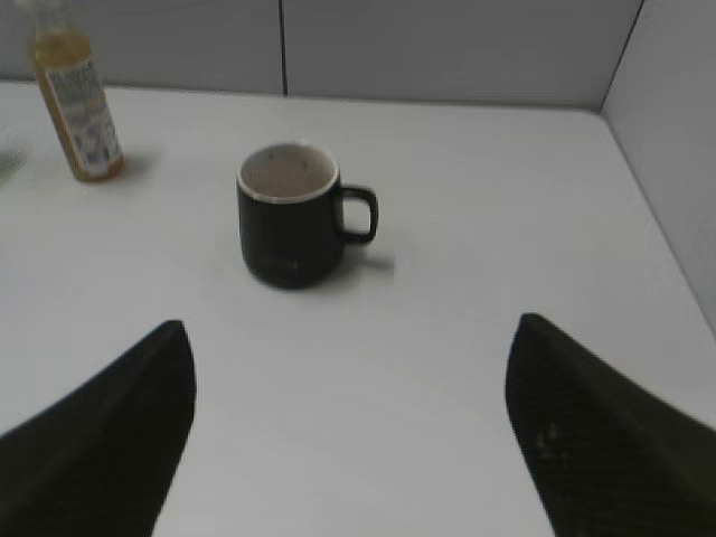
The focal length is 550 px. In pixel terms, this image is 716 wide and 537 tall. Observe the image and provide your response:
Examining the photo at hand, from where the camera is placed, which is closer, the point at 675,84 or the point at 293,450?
the point at 293,450

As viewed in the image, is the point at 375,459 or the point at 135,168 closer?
the point at 375,459

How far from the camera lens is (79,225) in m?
0.507

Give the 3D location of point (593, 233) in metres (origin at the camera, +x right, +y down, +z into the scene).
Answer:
(0.216, -0.014, 0.512)

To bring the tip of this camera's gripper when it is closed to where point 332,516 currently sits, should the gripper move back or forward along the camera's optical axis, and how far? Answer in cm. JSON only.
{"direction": "forward", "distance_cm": 21.0}

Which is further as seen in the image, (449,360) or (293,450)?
(449,360)

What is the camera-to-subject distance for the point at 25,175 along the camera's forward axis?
0.559 m

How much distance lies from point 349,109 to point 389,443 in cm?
42.4

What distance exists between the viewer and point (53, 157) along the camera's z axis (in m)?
0.581

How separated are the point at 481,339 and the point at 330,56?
0.391 meters

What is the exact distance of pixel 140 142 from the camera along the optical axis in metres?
0.603

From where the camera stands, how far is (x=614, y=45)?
62.6cm

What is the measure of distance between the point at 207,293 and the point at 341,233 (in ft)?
0.397

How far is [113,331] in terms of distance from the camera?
423 millimetres

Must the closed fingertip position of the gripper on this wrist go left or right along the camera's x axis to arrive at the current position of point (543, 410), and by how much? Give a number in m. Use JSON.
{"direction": "right", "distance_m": 0.035}

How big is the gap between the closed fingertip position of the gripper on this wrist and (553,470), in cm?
4.4

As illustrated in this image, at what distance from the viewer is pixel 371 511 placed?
0.333 metres

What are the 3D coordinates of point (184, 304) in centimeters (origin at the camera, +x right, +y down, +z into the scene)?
(-14.2, 4.6, 44.3)

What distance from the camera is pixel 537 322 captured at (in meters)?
0.113

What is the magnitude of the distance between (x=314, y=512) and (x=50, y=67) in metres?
0.412

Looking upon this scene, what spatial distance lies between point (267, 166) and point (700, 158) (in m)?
0.369

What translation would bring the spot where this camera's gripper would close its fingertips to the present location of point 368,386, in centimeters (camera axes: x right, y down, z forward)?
(0.7, 7.4, 27.2)

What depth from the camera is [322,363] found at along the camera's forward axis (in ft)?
1.331

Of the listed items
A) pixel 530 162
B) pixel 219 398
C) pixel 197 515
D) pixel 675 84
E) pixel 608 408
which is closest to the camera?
pixel 608 408

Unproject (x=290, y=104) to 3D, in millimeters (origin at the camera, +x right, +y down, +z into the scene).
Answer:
(-85, -174, 667)

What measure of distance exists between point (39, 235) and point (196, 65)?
0.920 ft

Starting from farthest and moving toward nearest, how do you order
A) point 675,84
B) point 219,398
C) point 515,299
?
point 675,84 → point 515,299 → point 219,398
